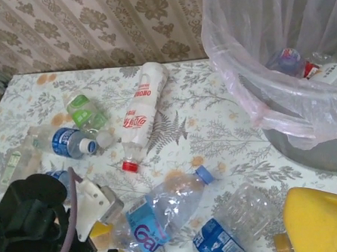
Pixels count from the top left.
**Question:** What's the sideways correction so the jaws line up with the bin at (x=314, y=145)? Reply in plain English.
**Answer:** Should be 0.176 m right.

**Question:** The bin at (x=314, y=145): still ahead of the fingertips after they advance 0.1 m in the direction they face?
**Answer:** Yes.

